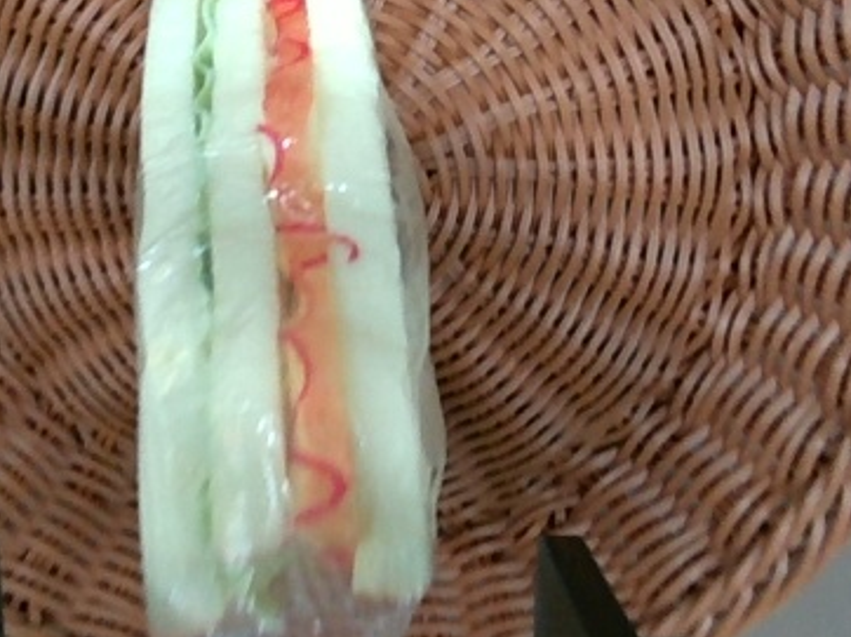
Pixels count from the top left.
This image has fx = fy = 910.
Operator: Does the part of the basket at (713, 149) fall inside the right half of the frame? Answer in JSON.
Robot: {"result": "yes"}
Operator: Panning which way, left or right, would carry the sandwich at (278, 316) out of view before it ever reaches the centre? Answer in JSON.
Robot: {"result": "right"}
